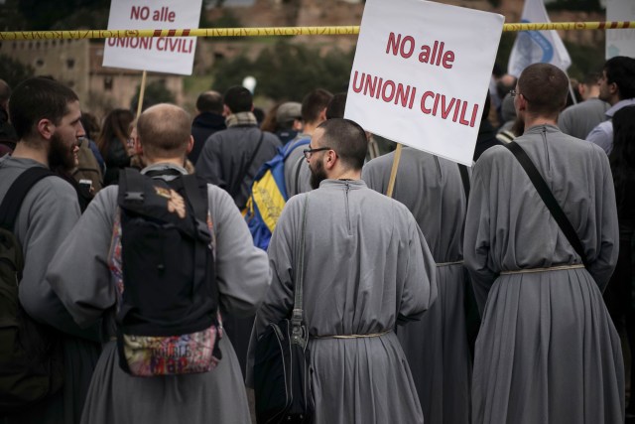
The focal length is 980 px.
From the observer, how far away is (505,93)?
11.9 metres

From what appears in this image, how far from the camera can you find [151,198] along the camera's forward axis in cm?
387

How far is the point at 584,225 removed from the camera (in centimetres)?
529

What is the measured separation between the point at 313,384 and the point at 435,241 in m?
1.56

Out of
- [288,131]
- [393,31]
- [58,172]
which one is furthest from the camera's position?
[288,131]

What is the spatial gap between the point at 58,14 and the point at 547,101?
900 cm

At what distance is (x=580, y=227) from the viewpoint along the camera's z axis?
17.4 feet

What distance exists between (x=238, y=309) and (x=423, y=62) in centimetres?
199

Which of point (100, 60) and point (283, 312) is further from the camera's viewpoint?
point (100, 60)

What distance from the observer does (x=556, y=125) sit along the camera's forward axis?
5484 millimetres

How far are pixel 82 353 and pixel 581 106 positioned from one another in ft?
18.5

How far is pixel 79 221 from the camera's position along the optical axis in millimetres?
4055

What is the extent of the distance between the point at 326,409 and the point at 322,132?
1385 mm

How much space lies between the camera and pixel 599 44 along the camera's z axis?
31.6 meters

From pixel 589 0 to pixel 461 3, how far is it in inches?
537

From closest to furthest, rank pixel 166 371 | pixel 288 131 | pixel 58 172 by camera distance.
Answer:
1. pixel 166 371
2. pixel 58 172
3. pixel 288 131

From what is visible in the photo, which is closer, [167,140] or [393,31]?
[167,140]

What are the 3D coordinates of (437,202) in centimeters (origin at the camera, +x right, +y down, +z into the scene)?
(73, -6, 596)

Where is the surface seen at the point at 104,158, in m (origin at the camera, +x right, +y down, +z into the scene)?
(-1.85, -0.46, 8.52)

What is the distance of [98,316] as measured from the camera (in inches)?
160

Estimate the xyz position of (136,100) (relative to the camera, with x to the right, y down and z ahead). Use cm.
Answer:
(-192, -118, 1042)

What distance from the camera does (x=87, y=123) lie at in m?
9.40
